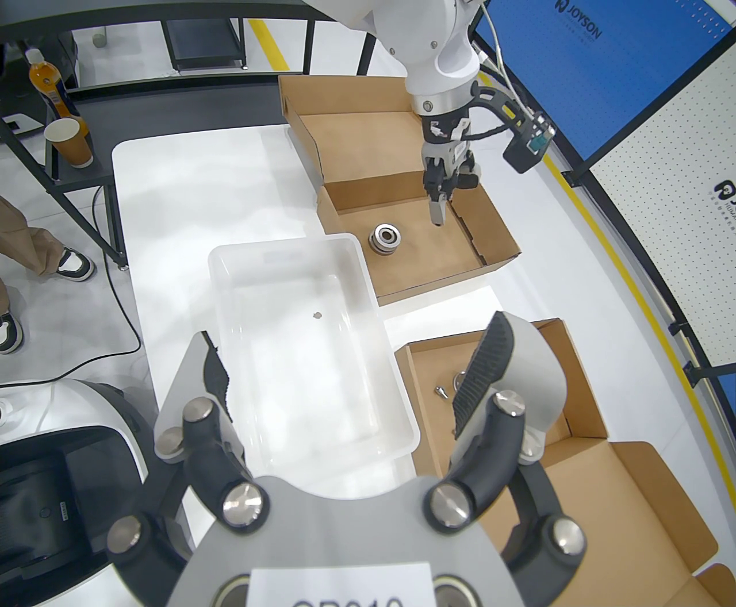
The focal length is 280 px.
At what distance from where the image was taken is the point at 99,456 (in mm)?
574

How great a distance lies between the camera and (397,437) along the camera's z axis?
366 mm

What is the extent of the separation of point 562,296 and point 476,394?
1710 mm

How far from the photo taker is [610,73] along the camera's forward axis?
1.373 m

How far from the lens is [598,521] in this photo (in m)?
0.338

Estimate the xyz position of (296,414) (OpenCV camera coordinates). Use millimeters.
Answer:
(-84, 156, 381)

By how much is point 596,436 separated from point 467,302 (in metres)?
0.300

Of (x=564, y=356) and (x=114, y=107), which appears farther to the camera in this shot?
(x=114, y=107)

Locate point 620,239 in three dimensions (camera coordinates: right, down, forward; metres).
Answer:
(1.703, -0.403, 1.691)

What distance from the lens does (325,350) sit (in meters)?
0.419

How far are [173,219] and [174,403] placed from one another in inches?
17.50

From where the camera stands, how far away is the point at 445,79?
0.278 meters

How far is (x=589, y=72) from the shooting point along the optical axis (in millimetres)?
1453

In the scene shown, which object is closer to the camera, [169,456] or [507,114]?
[169,456]

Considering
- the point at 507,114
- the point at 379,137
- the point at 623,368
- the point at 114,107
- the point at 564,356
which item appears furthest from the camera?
the point at 623,368

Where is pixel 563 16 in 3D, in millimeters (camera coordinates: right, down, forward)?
(1218, -1682, 1434)

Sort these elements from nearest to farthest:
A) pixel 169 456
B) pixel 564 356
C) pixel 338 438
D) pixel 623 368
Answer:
pixel 169 456 → pixel 338 438 → pixel 564 356 → pixel 623 368

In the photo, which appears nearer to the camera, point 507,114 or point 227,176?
point 507,114

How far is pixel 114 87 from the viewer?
82.8 centimetres

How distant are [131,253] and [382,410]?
42.8 cm

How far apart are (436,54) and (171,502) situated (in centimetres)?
36.9

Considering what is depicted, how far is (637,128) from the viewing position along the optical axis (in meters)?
1.380

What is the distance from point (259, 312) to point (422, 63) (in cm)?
36.7
